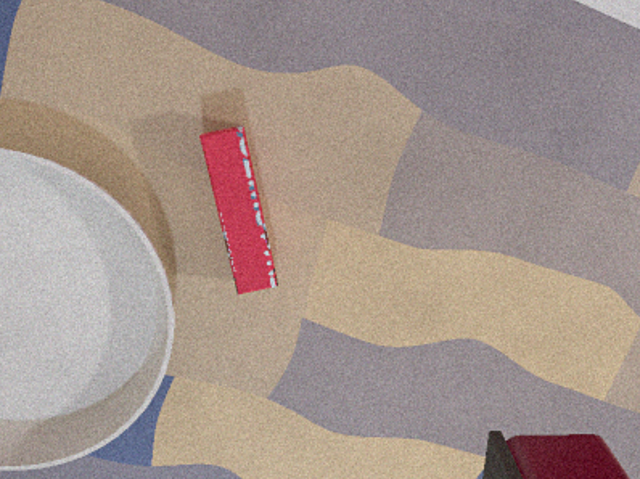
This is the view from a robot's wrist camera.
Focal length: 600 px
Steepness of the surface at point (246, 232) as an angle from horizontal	0 deg
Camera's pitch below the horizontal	76 deg
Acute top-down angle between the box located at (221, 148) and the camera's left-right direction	79 deg
